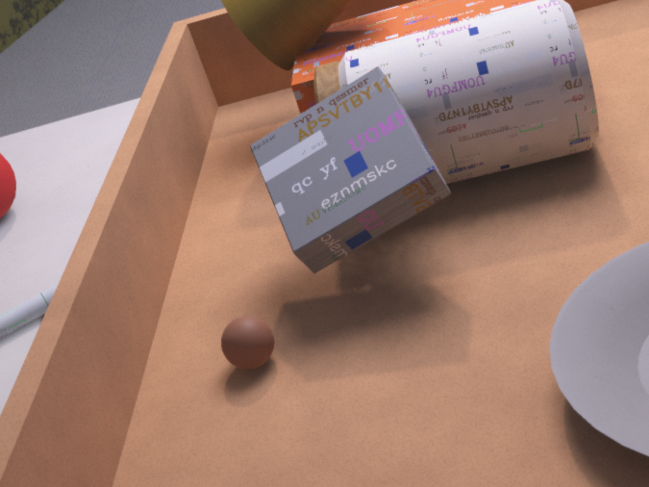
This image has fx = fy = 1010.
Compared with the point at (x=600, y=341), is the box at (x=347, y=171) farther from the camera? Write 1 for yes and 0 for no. 1
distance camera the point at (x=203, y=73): Around 31.0 in.
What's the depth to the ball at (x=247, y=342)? Around 19.3 in.
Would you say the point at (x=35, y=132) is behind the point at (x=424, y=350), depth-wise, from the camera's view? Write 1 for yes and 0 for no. 1
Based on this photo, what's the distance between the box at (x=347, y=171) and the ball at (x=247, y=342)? Around 3.9 in.
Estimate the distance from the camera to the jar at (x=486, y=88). Around 21.3 in.
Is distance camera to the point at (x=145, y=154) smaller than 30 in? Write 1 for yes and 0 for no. 1
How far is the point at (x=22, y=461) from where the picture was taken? Around 15.3 in.
